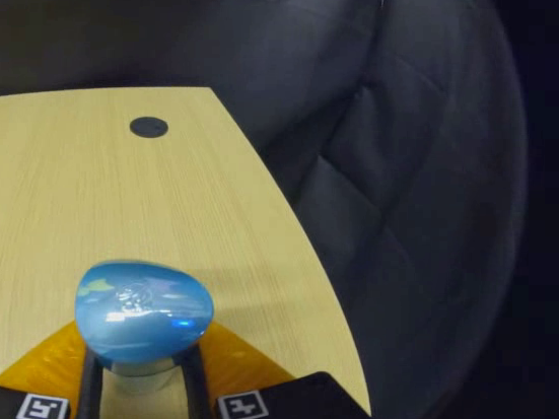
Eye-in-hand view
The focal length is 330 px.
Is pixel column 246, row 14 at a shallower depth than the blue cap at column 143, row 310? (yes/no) No.
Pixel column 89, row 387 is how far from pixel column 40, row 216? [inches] I get 11.4 in.
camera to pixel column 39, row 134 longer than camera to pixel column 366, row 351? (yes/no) No.
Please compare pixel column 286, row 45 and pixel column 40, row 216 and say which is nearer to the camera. Pixel column 40, row 216 is nearer.
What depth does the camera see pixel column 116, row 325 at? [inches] It's 3.3 in away.
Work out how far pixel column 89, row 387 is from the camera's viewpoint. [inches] I'd estimate 2.8 in.
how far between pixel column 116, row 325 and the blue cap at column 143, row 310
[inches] About 0.4 in.
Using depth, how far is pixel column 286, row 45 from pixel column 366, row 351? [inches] ~35.7 in
